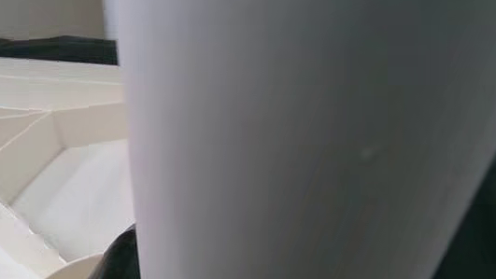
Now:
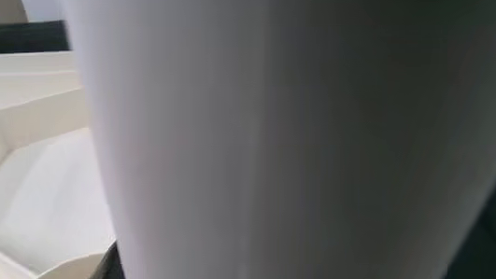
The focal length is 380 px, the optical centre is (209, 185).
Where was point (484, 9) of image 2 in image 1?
out of view
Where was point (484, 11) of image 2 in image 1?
out of view
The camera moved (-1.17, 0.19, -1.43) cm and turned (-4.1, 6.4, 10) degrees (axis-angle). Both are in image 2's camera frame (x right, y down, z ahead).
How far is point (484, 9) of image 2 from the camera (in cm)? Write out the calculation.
Match in image 1: out of view, so can't triangulate
Depth ≈ 3.9 cm
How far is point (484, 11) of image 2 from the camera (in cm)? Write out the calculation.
Match in image 1: out of view, so can't triangulate
Depth ≈ 3.9 cm
